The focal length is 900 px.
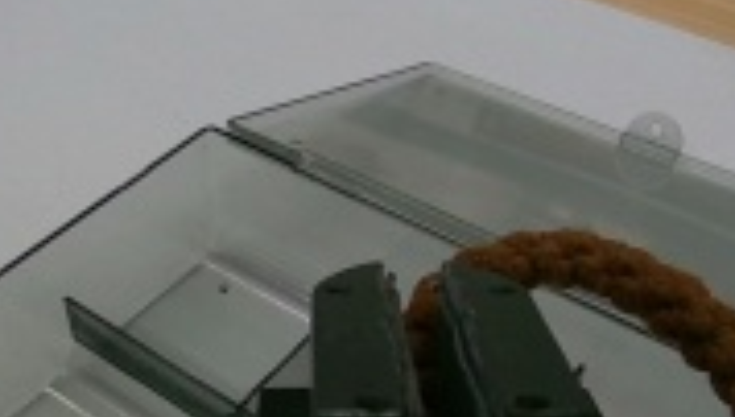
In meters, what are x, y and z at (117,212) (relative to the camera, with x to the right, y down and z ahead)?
(-0.065, 0.001, 0.232)

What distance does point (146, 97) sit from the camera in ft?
1.130

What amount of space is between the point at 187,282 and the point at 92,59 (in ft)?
0.460

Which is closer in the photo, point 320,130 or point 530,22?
point 320,130

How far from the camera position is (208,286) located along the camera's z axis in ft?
0.869

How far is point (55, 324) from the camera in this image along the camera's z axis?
228 mm

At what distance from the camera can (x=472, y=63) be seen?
363 millimetres

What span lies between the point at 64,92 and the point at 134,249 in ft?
0.419

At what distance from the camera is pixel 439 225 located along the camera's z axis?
0.746 feet

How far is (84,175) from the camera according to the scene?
30.7 centimetres

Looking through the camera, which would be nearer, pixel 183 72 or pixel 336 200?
pixel 336 200

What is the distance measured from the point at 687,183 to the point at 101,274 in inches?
7.62

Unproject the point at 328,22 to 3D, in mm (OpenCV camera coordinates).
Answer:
(-17, -78, 387)

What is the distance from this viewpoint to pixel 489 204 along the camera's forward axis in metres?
0.295

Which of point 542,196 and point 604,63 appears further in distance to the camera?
point 604,63

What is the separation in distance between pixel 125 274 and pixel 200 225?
0.096ft

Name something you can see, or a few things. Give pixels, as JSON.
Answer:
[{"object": "brown braided ring", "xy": [675, 332]}]

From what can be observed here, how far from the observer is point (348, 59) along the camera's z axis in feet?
1.198
